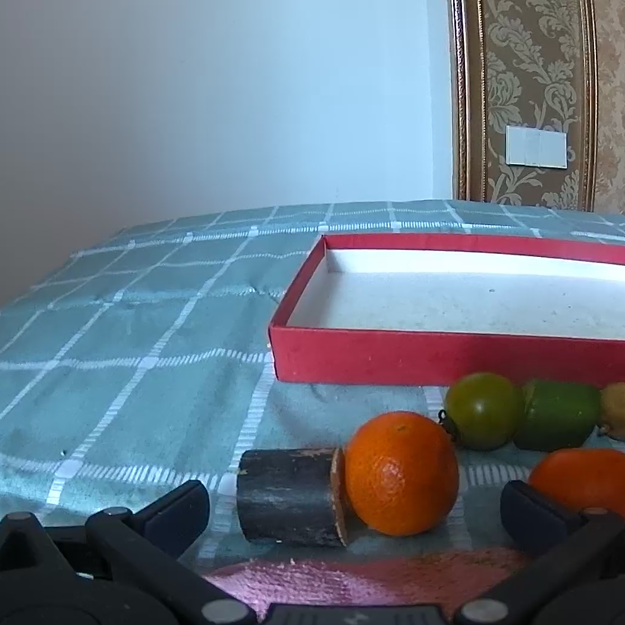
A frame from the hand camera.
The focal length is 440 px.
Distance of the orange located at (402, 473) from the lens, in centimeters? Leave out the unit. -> 13.7
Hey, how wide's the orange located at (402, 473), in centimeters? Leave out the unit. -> 3.9
